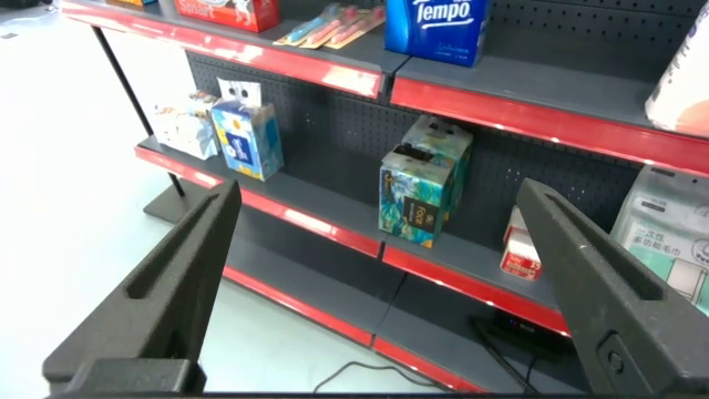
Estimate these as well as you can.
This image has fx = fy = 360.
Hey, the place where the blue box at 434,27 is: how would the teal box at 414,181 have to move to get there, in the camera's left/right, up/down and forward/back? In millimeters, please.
right 8, up 228, back 139

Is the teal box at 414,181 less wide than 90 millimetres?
no

